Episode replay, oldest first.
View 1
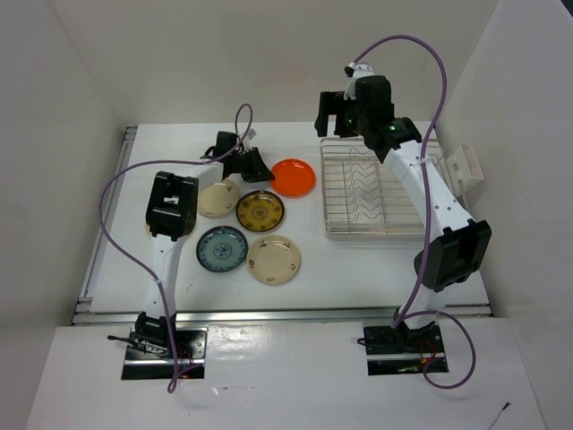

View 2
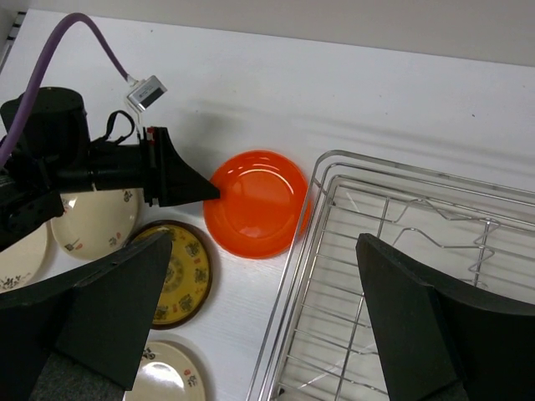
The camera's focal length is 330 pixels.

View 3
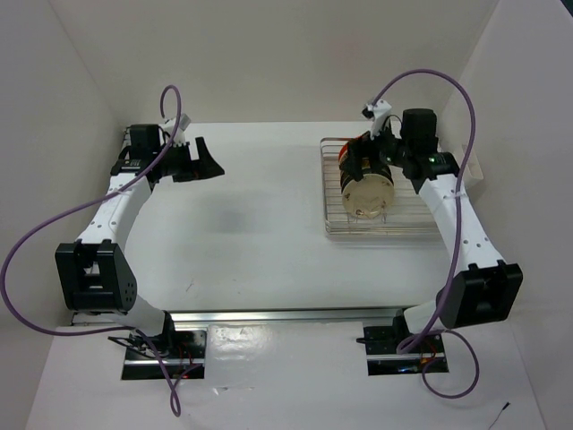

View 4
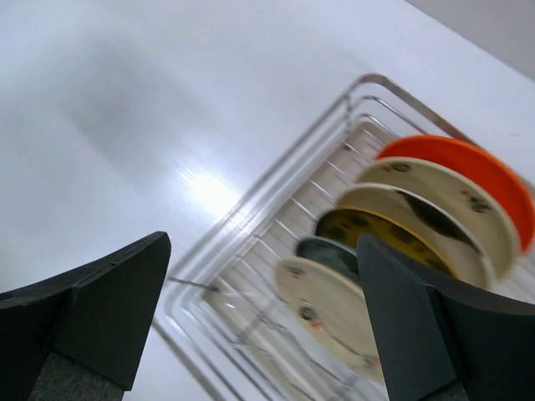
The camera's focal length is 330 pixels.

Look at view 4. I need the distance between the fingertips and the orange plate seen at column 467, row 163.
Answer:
184 millimeters
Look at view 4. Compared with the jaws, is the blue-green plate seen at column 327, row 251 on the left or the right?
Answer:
Right
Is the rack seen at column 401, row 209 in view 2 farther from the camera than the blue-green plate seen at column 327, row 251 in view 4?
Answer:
Yes
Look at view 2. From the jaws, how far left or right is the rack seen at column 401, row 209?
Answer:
Right: 167 millimeters
